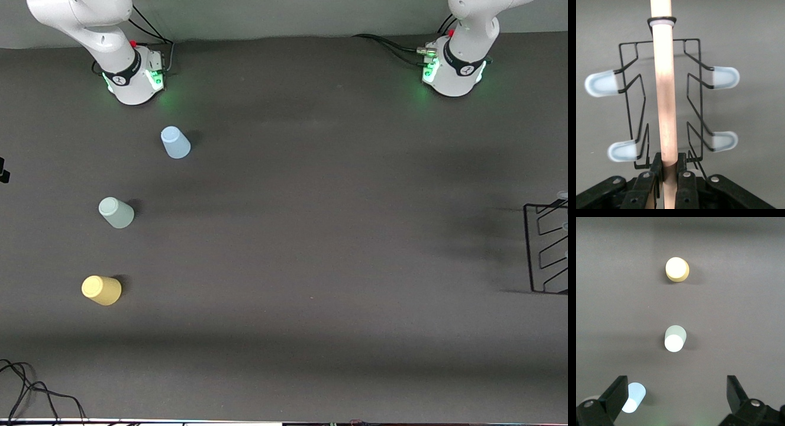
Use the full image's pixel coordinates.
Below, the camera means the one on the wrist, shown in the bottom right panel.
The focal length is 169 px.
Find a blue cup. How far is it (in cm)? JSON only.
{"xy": [634, 398], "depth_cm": 56.8}
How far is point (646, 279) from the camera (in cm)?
55.4
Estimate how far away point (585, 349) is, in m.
0.61
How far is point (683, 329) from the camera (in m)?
0.59
